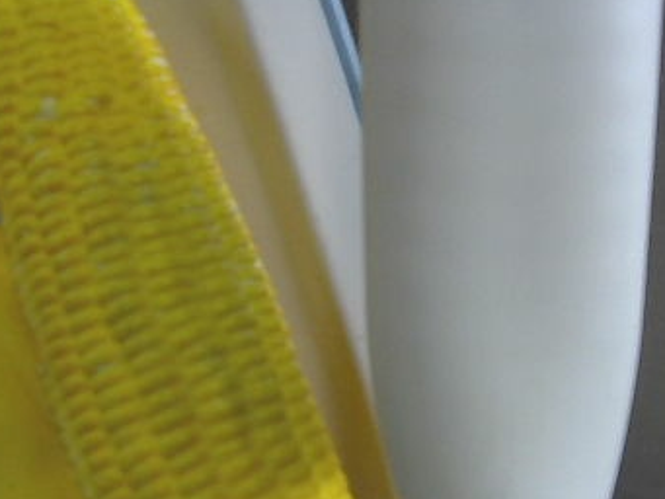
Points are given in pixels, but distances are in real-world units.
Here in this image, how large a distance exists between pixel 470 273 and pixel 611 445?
0.028m

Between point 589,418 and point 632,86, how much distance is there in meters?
0.040

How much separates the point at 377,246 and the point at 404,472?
2.9cm

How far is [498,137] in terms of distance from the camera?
0.339 ft

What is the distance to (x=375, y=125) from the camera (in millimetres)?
112

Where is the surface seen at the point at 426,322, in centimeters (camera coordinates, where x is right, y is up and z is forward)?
(1.1, -0.9, 10.8)

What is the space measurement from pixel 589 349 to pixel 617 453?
0.015 m

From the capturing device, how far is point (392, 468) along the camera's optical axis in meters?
0.115

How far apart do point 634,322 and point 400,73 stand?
0.042 metres

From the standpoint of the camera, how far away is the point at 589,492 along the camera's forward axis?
0.352 ft

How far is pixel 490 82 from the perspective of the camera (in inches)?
4.07

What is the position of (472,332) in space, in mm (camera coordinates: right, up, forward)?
(17, -10, 105)

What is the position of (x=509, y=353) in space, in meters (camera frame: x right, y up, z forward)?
(0.021, -0.012, 0.104)

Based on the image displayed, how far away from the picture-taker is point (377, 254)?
112 mm

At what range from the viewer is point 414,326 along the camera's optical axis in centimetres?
10.9

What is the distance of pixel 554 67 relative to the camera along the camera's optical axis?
10.2 cm

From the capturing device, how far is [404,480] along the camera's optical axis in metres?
0.113
